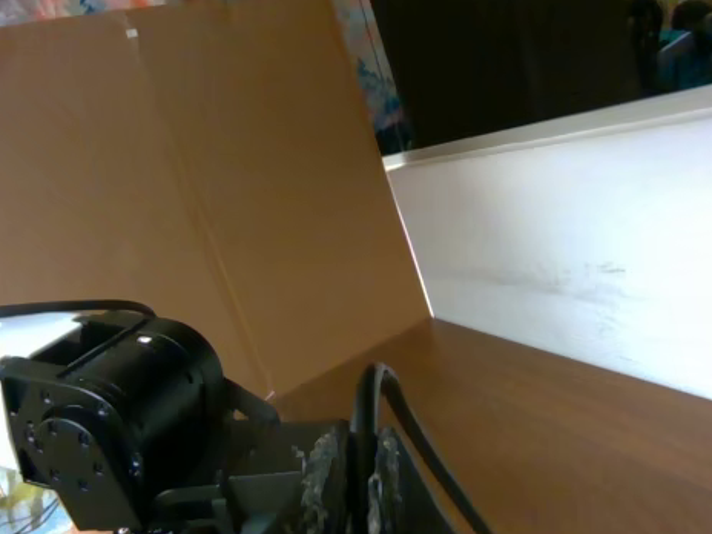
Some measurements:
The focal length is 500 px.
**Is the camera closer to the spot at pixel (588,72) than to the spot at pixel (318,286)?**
No.

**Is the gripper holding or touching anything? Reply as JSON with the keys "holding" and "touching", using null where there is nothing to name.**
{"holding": null, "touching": "black cable"}

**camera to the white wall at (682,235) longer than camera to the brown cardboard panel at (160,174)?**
No.

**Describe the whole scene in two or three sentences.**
A black robot gripper with a cable looping over it reaches over a brown surface that looks like a wooden tabletop. Brown cardboard-like panels stand on the left, and a white panel with faint dark smudges stands on the right. Above the white panel is a dark, glossy area, and some colourful patterned material shows at the top.

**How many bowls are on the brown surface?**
None

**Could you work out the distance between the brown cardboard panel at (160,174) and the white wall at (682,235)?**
80.6cm.

